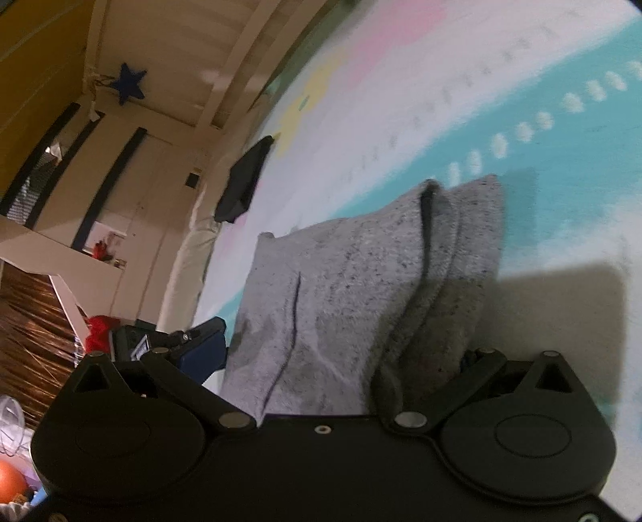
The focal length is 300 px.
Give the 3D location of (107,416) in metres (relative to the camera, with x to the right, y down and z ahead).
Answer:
(-0.048, 0.034, 0.047)

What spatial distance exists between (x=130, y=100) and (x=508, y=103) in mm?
1830

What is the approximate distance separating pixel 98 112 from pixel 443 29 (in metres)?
1.705

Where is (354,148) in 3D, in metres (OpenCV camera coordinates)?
(0.032, -0.126, 0.304)

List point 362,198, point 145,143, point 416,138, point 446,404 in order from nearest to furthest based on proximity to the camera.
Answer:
1. point 446,404
2. point 416,138
3. point 362,198
4. point 145,143

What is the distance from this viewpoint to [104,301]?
0.976 m

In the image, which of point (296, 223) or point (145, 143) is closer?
point (296, 223)

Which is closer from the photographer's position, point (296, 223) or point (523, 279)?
point (523, 279)

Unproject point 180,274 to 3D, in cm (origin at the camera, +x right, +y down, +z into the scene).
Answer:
(-48.8, 3.1, 93.0)

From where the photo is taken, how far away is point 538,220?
0.347ft

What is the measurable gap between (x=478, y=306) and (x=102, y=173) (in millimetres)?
1562

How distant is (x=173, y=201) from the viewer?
130.3 centimetres

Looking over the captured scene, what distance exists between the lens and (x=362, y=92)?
343 mm

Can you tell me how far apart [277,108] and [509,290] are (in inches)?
40.25

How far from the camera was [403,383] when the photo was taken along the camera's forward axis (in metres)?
0.123

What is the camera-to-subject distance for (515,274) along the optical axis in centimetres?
10.9

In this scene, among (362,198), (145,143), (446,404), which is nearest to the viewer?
(446,404)

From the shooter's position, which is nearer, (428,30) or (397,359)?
(397,359)

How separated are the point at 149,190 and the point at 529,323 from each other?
1.528m

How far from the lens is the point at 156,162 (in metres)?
1.295

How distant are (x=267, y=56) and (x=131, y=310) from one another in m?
1.234

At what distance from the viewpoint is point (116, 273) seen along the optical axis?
104.5 cm

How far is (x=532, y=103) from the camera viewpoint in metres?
0.118
